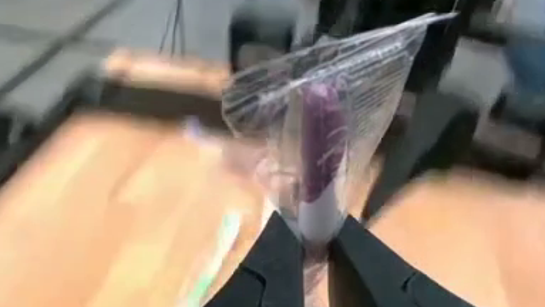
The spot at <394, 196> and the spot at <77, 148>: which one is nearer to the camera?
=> The spot at <394, 196>.
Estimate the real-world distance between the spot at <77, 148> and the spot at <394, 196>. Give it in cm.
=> Approx. 45.8 cm.
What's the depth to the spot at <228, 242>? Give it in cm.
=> Approx. 46.4 cm.
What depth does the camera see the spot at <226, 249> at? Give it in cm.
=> Approx. 45.7 cm.
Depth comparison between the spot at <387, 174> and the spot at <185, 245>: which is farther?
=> The spot at <185, 245>.
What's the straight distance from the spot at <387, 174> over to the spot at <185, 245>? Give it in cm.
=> Approx. 29.8 cm.
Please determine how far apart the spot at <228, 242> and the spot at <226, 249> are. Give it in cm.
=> Approx. 0.9 cm.
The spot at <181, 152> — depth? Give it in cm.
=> Approx. 57.3 cm.
